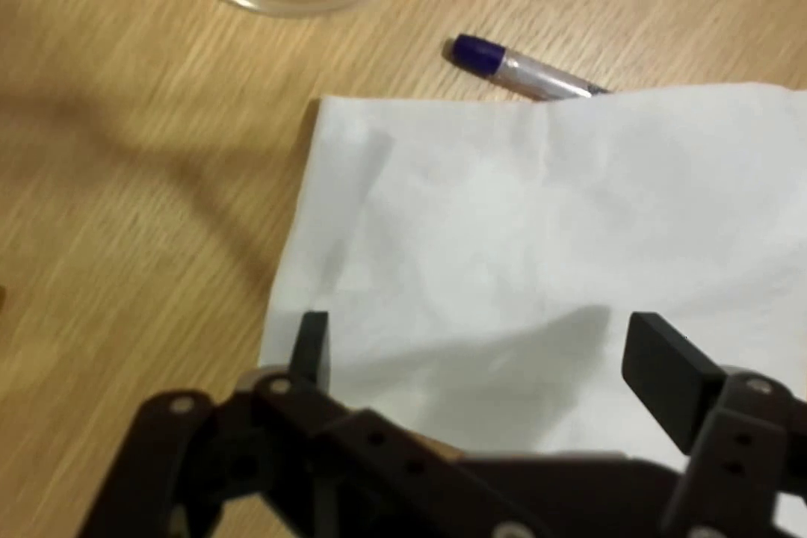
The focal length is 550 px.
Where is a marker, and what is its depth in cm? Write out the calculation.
Location: (519, 73)
Edges: (452, 45), (577, 96)
Size in pixels = sqrt((577 - 452)^2 + (96 - 45)^2) = 135 px
Physical size ≈ 4.3 cm
Depth = focal length * physical size / size in pixels = 550 * 4.3 / 135 = 17.5 cm
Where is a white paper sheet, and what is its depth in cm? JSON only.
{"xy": [509, 221], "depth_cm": 17.8}
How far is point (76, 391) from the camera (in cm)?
18.2
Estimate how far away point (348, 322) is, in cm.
17.8
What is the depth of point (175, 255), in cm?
17.5
